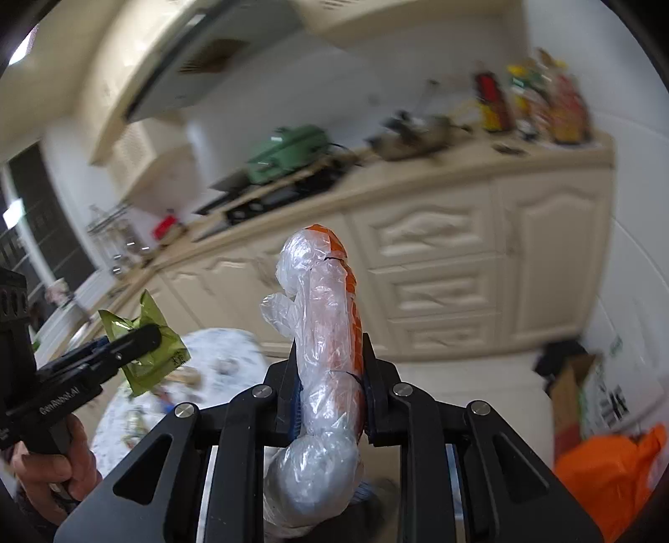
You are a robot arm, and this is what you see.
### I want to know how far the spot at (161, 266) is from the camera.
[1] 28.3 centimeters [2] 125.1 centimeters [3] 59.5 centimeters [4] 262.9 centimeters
2

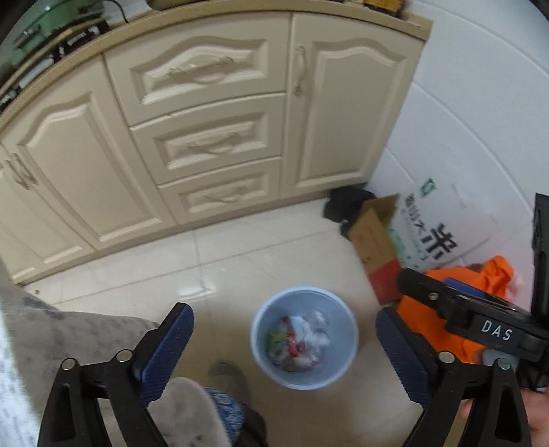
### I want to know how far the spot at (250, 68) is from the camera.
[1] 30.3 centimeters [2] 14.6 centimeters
1

